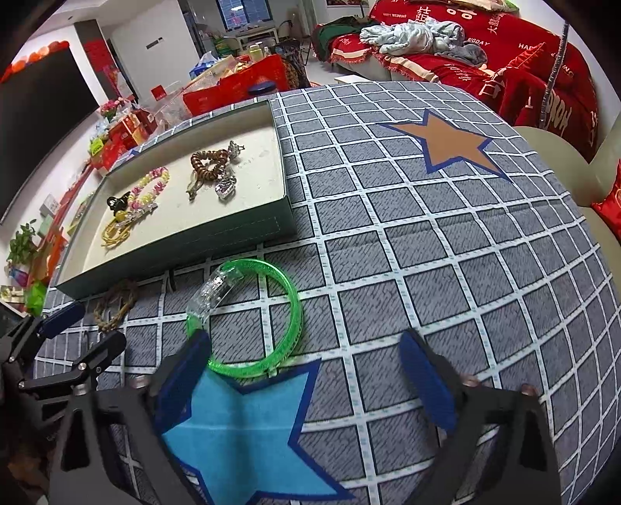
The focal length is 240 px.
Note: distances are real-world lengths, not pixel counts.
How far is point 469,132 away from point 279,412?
0.351 m

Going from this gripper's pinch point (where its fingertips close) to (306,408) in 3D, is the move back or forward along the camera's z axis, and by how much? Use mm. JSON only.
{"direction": "back", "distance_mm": 18}

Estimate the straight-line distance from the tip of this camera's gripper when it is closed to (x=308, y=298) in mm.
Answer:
23

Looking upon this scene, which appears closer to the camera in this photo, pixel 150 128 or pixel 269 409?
pixel 269 409

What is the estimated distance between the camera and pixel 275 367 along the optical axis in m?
0.126

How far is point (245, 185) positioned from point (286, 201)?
0.084 m

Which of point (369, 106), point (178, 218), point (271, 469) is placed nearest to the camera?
point (271, 469)

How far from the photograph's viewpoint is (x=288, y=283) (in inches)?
5.54

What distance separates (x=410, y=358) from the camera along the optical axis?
0.096 metres

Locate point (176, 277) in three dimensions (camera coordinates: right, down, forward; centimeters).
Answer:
(-10.2, 0.9, 17.2)

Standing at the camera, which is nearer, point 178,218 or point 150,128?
point 178,218

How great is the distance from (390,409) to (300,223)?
0.452ft

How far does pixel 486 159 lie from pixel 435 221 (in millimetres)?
134

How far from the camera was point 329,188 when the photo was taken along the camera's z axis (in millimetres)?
191

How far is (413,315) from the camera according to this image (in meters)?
0.127

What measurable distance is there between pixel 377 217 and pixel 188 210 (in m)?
0.169

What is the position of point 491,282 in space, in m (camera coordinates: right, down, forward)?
(0.127, 0.011, 0.125)

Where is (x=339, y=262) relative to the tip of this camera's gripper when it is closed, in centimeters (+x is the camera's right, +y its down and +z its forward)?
(2.1, -3.8, 2.4)

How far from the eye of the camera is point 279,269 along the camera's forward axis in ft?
0.482

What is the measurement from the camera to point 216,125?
26.2 cm

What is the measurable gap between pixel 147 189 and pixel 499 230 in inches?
15.03

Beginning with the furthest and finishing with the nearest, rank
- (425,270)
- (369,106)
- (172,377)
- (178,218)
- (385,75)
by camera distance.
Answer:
(385,75) → (369,106) → (178,218) → (425,270) → (172,377)

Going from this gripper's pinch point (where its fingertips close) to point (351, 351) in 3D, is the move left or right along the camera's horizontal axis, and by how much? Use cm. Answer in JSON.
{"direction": "right", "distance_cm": 2.5}

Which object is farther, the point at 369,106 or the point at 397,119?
the point at 369,106

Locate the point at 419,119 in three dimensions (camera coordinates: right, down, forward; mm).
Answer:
(148, -188, 238)

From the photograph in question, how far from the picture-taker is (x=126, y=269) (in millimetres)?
162

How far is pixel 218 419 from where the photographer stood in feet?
0.372
